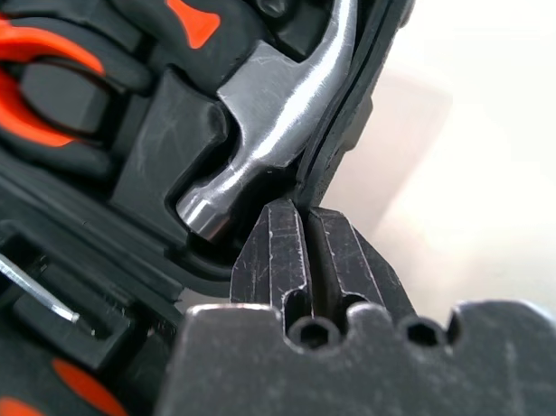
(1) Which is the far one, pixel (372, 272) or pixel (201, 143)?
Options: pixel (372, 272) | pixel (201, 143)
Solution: pixel (201, 143)
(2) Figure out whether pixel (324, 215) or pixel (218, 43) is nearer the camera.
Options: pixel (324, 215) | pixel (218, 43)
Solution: pixel (324, 215)
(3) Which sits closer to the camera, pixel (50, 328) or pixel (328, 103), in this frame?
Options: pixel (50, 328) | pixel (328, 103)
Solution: pixel (328, 103)
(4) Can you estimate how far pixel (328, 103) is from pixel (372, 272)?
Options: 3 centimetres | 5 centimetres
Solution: 5 centimetres
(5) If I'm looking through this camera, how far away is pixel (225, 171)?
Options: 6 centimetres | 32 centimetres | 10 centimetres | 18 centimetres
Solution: 10 centimetres
